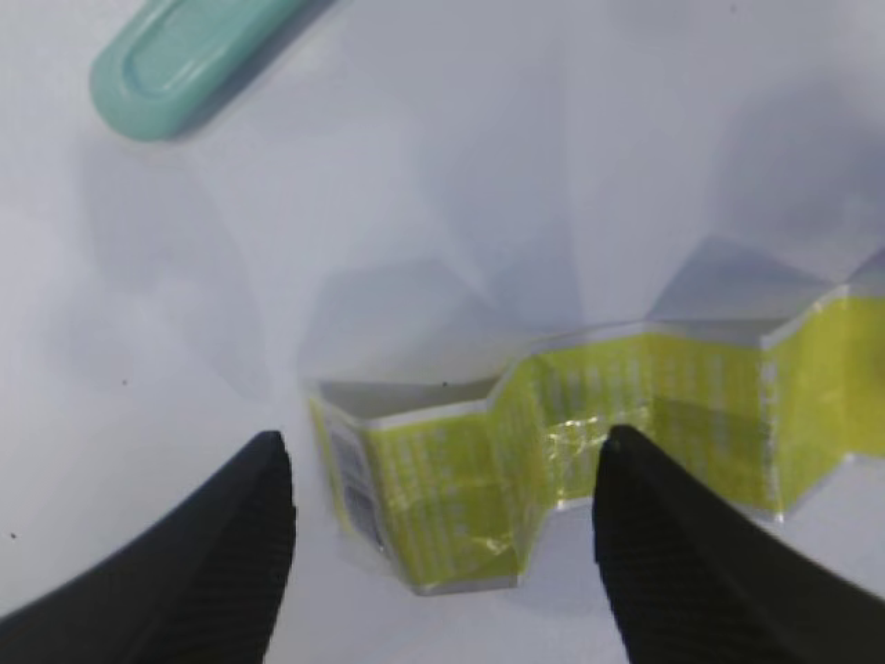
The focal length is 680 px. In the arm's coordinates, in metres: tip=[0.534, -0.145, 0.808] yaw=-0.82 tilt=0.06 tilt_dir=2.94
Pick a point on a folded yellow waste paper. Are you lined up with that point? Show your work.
Folded yellow waste paper: at (581, 443)
Where the gripper would land: (439, 448)
Error right in the picture ≈ 0.028 m
Error up in the picture ≈ -0.007 m
Picture right, in the arm's axes = (cos(yaw), sin(yaw)) = (cos(-0.82), sin(-0.82)) = (0.682, -0.731)
Picture up, in the arm's axes = (-sin(yaw), cos(yaw)) = (0.731, 0.682)
Move = error right × picture right + error up × picture up = 0.028 × (0.682, -0.731) + (-0.007) × (0.731, 0.682) = (0.014, -0.025) m
New position = tip + move = (0.534, -0.145) + (0.014, -0.025) = (0.548, -0.170) m
Distance to move = √(0.014² + (-0.025)²) = 0.029 m
Lined up (within 0.02 m)? 0.029 ≥ 0.02, so no
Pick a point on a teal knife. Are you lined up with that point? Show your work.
Teal knife: at (181, 62)
Where the gripper would land: (439, 448)
Error right in the picture ≈ -0.041 m
Error up in the picture ≈ 0.063 m
Picture right, in the arm's axes = (cos(yaw), sin(yaw)) = (cos(-0.82), sin(-0.82)) = (0.682, -0.731)
Picture up, in the arm's axes = (-sin(yaw), cos(yaw)) = (0.731, 0.682)
Move = error right × picture right + error up × picture up = -0.041 × (0.682, -0.731) + 0.063 × (0.731, 0.682) = (0.018, 0.073) m
New position = tip + move = (0.534, -0.145) + (0.018, 0.073) = (0.552, -0.072) m
Distance to move = √(0.018² + 0.073²) = 0.075 m
Lined up (within 0.02 m)? 0.075 ≥ 0.02, so no
